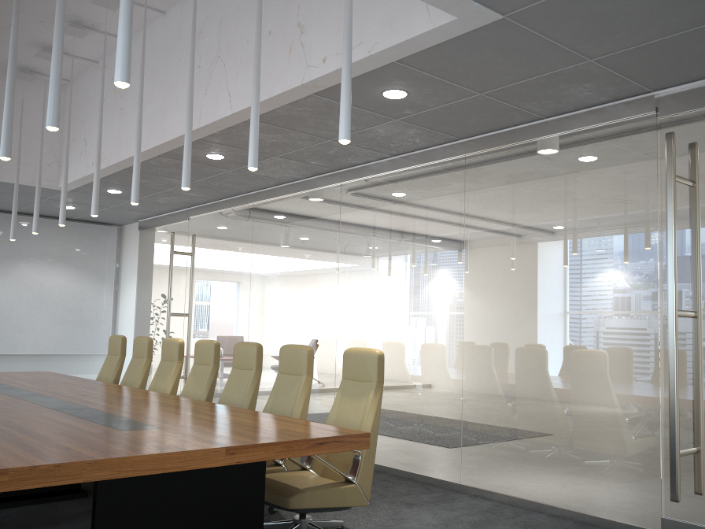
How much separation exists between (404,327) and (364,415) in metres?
2.39

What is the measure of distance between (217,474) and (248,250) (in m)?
6.42

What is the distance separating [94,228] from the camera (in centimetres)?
1344

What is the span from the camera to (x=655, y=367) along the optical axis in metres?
5.40

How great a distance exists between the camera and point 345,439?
169 inches

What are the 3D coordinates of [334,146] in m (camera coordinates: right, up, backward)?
(-0.20, 1.27, -7.48)

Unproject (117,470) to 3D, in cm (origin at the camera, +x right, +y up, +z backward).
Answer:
(-113, -99, -337)

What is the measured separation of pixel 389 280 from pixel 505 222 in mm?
1666

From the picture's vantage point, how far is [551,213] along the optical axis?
20.5 ft

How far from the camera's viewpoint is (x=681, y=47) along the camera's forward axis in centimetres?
470

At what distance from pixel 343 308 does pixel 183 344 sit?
6.24ft

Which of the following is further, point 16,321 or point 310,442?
point 16,321

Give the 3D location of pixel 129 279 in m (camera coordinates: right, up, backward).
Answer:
(-4.28, -0.29, -13.43)

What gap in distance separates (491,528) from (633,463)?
48.7 inches

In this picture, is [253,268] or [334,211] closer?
[334,211]

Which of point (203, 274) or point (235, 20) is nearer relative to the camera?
point (235, 20)

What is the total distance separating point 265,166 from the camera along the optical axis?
852cm

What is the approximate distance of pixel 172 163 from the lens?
849 cm

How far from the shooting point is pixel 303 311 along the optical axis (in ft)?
29.5

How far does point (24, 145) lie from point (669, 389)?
8808mm

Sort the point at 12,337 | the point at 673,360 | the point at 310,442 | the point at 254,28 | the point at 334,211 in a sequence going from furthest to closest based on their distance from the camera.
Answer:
the point at 12,337
the point at 334,211
the point at 254,28
the point at 673,360
the point at 310,442

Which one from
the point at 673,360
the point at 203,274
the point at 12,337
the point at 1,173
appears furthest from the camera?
the point at 12,337

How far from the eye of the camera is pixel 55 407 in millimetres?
5337
